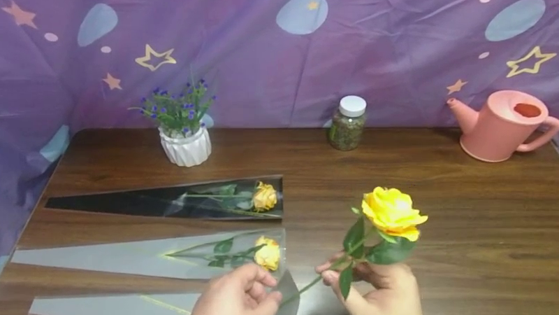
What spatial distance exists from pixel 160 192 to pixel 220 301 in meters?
0.318

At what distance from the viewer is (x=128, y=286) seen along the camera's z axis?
50.6 centimetres

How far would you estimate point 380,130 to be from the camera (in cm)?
73.1

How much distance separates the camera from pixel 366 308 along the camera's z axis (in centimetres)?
34.2

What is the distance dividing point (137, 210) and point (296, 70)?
0.388m

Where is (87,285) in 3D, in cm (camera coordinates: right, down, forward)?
(-29.6, 21.8, 50.8)

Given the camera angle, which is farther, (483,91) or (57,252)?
(483,91)

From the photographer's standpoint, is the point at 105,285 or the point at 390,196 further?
the point at 105,285

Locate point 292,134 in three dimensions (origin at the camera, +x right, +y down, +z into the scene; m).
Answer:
(0.026, -0.054, 0.735)

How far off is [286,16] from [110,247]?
0.483 meters

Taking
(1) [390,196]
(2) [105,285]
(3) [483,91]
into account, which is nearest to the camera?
(1) [390,196]

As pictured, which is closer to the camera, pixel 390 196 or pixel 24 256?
pixel 390 196

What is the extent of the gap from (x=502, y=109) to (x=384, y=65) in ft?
0.750

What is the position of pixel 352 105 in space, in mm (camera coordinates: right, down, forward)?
(133, -104, 636)

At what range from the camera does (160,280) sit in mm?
514

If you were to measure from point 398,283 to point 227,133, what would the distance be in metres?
0.511

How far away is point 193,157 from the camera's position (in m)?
0.651

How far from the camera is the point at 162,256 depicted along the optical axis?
535 mm

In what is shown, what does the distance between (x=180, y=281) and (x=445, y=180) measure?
20.07 inches

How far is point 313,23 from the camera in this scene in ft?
1.649

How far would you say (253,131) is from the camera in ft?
2.433

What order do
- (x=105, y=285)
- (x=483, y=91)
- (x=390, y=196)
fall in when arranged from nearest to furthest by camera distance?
(x=390, y=196) < (x=105, y=285) < (x=483, y=91)

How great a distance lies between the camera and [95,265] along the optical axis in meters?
0.527
